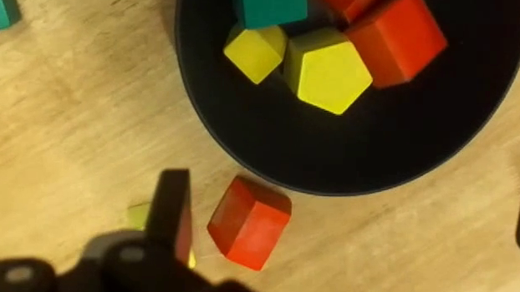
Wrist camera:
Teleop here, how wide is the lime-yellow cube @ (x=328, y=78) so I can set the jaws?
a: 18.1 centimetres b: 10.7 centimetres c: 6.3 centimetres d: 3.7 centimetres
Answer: d: 3.7 centimetres
